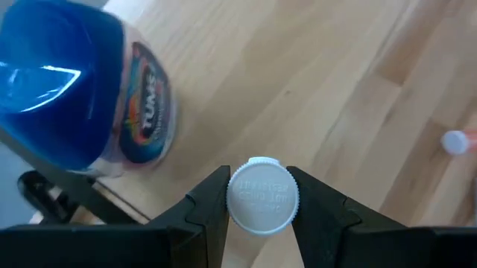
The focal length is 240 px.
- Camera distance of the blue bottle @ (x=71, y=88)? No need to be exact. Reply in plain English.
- 0.08 metres or so.
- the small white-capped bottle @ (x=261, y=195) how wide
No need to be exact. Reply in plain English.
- Roughly 0.03 metres.
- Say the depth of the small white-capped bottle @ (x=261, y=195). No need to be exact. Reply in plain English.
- Depth: 0.09 metres.
